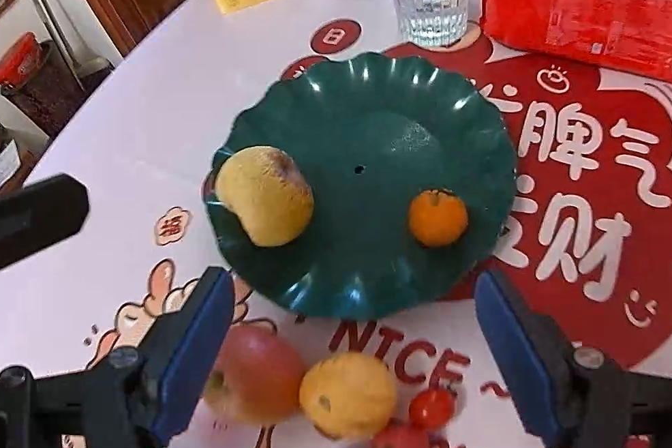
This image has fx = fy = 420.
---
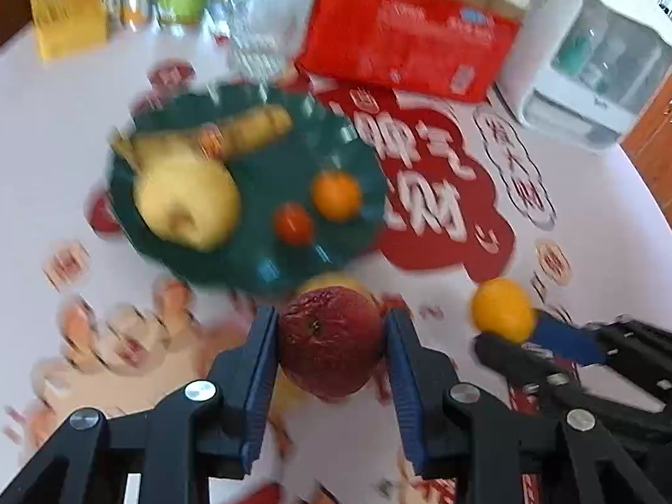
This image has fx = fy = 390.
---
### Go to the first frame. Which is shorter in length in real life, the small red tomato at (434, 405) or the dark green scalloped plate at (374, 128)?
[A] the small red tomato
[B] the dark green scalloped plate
[A]

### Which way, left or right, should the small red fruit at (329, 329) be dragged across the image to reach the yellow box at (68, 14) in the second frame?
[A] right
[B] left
[B]

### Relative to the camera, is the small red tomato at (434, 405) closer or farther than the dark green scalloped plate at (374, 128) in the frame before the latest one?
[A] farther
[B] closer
[B]

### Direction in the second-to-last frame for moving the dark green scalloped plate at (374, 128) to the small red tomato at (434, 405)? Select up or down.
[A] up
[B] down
[B]

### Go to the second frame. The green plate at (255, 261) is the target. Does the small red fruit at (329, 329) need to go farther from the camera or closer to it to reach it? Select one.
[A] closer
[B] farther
[B]

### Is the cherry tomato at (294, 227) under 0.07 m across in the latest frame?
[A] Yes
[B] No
[A]

